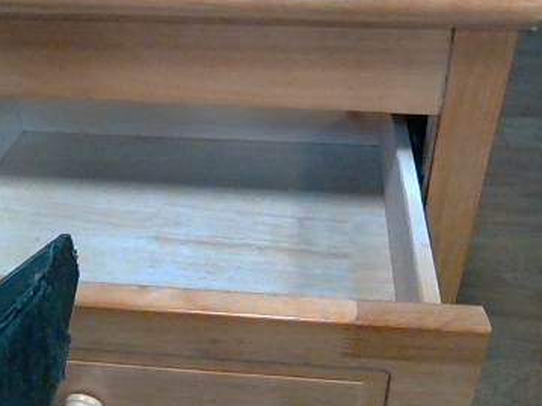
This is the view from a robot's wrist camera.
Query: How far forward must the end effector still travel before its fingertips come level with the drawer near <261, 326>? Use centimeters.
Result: Roughly 10.1 centimeters
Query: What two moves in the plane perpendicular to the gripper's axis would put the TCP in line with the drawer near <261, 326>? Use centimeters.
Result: Left 1.0 centimeters; down 13.7 centimeters
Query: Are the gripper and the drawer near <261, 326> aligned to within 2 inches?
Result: Nope
